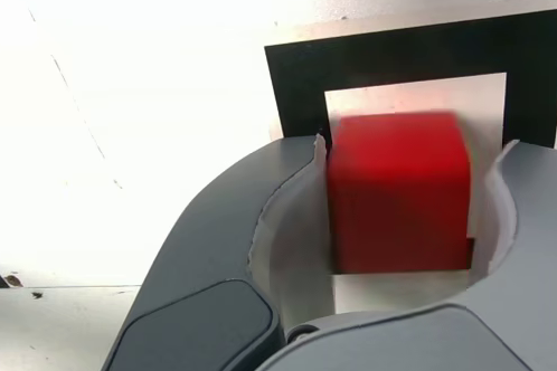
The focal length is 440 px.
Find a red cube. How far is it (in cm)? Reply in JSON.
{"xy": [398, 168], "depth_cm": 11.9}
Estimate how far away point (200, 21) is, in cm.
14.6
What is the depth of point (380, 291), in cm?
20.0
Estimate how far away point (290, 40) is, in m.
0.146
